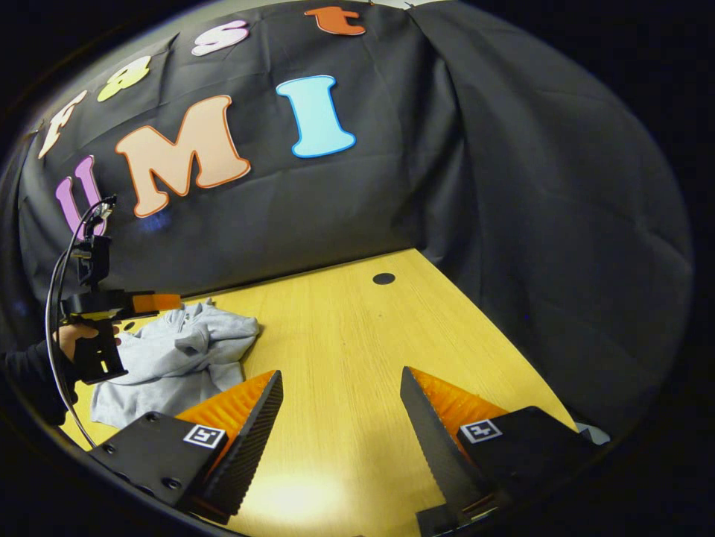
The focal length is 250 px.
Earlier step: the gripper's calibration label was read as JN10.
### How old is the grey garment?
I can't tell its age from a photo.

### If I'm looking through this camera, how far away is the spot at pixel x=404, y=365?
13.0 inches

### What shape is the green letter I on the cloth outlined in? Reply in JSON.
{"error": "The letter I is blue, not green", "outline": "a darker blue edge following the letter's shape"}

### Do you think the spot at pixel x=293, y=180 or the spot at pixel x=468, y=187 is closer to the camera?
the spot at pixel x=293, y=180

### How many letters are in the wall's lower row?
There are three letters in the lower row.

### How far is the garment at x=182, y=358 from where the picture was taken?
13.7 inches

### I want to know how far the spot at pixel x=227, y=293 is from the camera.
26.0 inches

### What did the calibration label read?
The calibration label read JN10.

